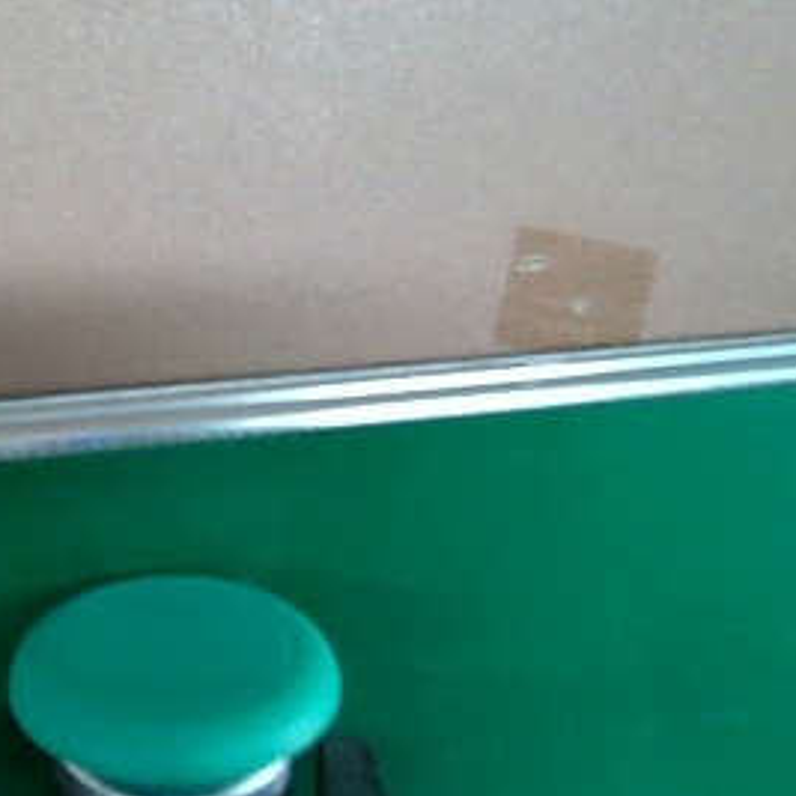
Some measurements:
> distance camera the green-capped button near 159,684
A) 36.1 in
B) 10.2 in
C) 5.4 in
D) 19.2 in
C
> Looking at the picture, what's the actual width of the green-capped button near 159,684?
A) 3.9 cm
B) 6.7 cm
A
